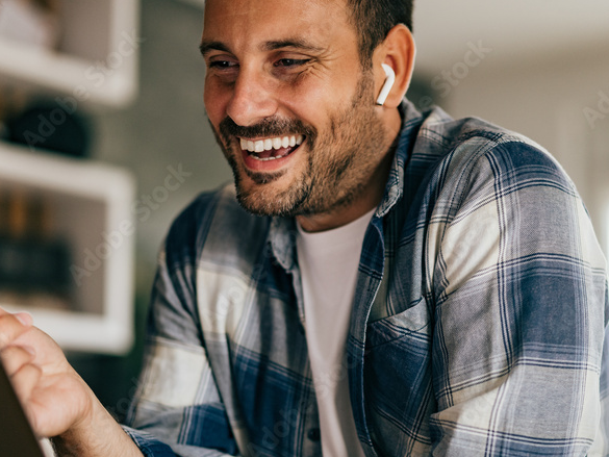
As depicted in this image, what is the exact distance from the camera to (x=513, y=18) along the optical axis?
14.3 ft

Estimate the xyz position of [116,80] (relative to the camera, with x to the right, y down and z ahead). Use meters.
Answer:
(-0.58, -0.45, 3.04)

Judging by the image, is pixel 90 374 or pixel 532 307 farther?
pixel 90 374

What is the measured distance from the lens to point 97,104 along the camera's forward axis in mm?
3176

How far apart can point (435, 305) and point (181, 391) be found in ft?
1.41

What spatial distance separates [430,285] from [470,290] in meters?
0.09

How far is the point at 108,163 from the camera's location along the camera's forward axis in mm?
3524

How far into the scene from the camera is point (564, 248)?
40.6 inches

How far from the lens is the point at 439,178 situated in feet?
3.75

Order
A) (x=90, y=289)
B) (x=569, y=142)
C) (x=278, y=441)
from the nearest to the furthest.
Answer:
1. (x=278, y=441)
2. (x=90, y=289)
3. (x=569, y=142)

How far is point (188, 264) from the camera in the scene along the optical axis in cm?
142

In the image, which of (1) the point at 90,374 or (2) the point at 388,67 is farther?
(1) the point at 90,374

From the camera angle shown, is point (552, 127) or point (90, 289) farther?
point (552, 127)

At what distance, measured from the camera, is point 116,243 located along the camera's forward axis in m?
3.08

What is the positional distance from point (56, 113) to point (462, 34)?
2.17 meters

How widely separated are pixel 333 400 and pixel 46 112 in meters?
2.01

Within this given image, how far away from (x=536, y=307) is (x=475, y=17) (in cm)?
352

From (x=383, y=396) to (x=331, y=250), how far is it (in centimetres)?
28

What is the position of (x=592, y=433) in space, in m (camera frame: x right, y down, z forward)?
(0.31, 0.22, 1.01)

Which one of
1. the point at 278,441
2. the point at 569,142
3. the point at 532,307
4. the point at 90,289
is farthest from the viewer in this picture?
the point at 569,142

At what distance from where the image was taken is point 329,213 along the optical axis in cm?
136

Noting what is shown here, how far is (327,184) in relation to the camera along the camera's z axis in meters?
1.31

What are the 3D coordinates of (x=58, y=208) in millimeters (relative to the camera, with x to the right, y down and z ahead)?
(-798, -63, 3220)
